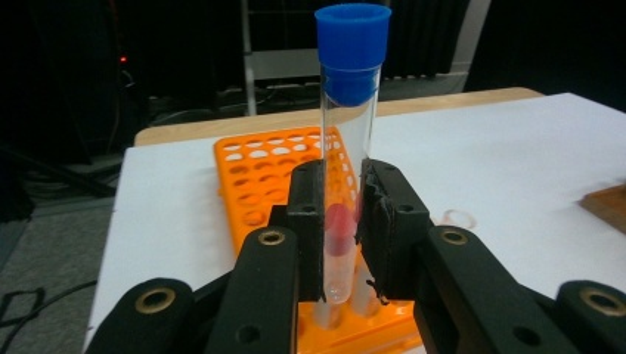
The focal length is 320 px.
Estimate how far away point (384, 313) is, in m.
0.182
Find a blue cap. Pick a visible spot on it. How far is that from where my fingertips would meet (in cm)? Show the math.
Where the fingertips would meet: at (340, 198), depth ≈ 11.4 cm
Blue cap: at (353, 24), depth ≈ 5.8 cm
Forward = object depth - fingertip depth = 5.8 - 11.4 = -5.6 cm
Right of the fingertips ≈ -0.2 cm
Down from the fingertips ≈ -3.5 cm
Straight-line distance = √(forward² + right² + down²) = √((-5.6)² + (-0.2)² + (-3.5)²) = 6.6 cm
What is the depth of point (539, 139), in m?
0.472
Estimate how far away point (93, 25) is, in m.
1.140
